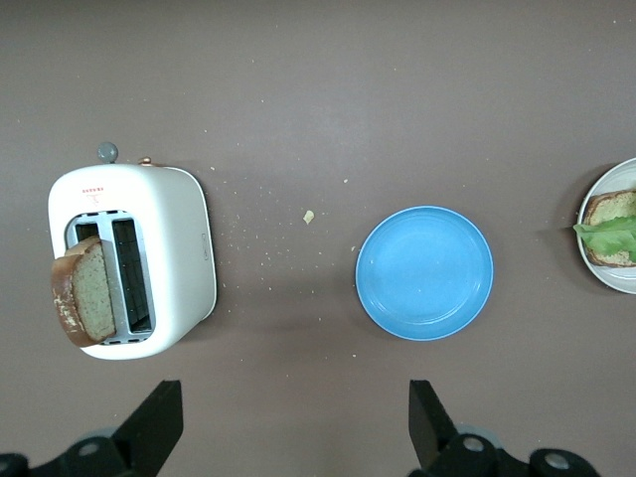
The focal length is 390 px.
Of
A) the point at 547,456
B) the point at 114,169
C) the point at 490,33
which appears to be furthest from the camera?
the point at 490,33

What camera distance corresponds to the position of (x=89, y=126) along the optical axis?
22.07 inches

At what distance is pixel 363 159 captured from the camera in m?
0.559

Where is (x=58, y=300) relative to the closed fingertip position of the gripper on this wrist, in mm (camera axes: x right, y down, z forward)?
(-239, -7, 198)

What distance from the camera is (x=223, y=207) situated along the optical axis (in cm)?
57.2

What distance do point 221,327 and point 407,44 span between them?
49.8 cm

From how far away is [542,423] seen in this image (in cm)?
60.4

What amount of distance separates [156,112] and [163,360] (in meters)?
0.378

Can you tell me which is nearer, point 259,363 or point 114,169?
point 114,169

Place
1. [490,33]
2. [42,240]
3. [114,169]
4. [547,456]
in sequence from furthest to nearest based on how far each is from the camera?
[42,240] → [490,33] → [114,169] → [547,456]

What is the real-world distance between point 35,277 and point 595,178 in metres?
0.856

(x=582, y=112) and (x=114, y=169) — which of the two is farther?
(x=582, y=112)

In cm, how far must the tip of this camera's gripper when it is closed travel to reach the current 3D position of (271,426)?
51.2

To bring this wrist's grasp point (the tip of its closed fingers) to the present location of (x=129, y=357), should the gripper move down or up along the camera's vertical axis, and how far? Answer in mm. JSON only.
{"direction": "down", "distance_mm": 68}

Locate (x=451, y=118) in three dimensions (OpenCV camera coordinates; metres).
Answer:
(0.187, -0.178, 0.549)

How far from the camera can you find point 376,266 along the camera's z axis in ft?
1.876

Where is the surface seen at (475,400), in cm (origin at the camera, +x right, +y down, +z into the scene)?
(24.3, 24.9, 60.1)

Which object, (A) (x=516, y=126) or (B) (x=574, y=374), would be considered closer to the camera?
(A) (x=516, y=126)

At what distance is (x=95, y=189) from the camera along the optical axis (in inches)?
16.11

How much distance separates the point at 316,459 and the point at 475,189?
0.493 m

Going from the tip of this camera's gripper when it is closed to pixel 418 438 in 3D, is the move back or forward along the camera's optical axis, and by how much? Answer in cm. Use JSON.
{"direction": "back", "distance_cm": 3.1}

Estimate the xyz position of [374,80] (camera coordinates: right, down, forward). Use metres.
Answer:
(0.075, -0.230, 0.545)

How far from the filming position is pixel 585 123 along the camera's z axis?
545mm

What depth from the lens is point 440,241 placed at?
1.852 ft

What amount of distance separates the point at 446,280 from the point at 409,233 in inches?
3.59

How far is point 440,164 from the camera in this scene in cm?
55.8

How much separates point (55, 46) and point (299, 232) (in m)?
0.439
